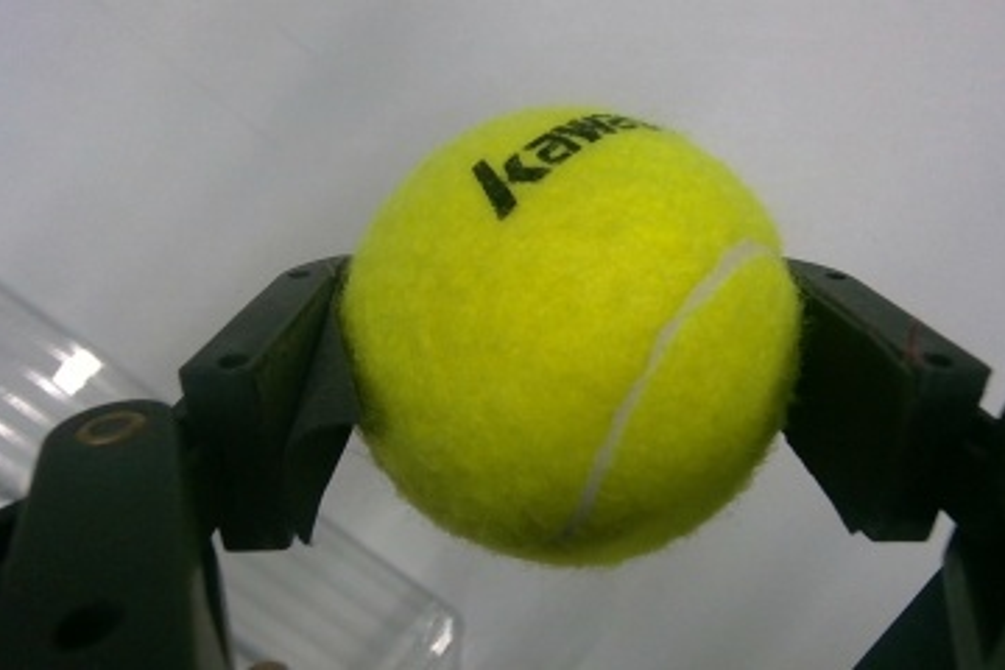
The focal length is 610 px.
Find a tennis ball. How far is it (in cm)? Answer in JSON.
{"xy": [570, 305], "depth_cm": 6.0}
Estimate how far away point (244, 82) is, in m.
0.192
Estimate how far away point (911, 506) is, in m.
0.077
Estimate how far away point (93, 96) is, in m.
0.189
